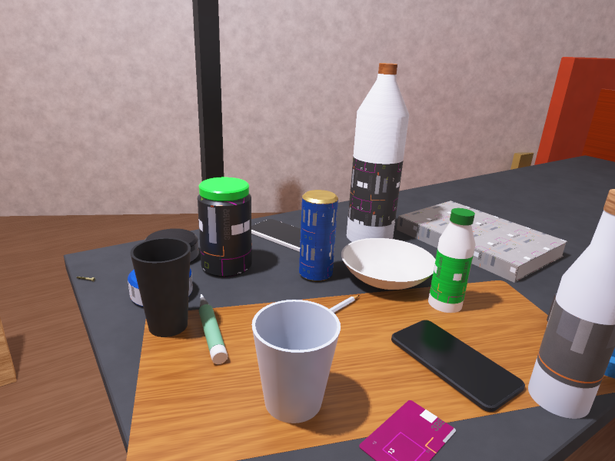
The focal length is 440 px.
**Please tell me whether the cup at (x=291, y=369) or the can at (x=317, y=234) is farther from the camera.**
can

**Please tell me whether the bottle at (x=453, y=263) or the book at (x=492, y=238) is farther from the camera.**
book

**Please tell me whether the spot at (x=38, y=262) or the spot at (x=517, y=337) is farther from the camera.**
spot at (x=38, y=262)

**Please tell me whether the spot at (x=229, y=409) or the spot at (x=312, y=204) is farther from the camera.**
spot at (x=312, y=204)

